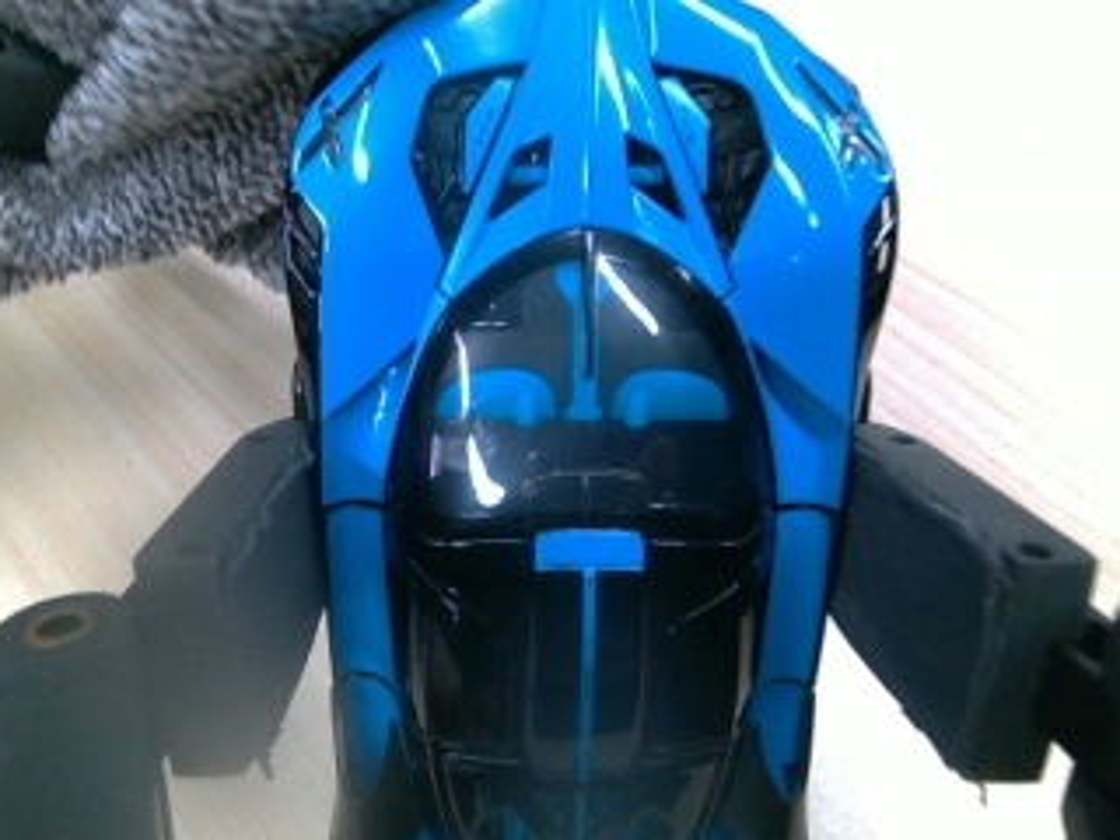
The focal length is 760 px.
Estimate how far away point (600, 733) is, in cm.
7.7
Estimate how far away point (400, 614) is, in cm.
8.0
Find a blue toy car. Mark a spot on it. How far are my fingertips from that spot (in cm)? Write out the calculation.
Where the fingertips would meet: pixel (563, 463), depth ≈ 11.2 cm
Blue toy car: pixel (593, 194), depth ≈ 7.1 cm
Ahead = object depth - fingertip depth = 7.1 - 11.2 = -4.1 cm
Right of the fingertips ≈ 0.0 cm
Down from the fingertips ≈ -2.8 cm
Total distance = √(ahead² + right² + down²) = √((-4.1)² + 0.0² + (-2.8)²) = 5.0 cm
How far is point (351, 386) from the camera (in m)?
0.078
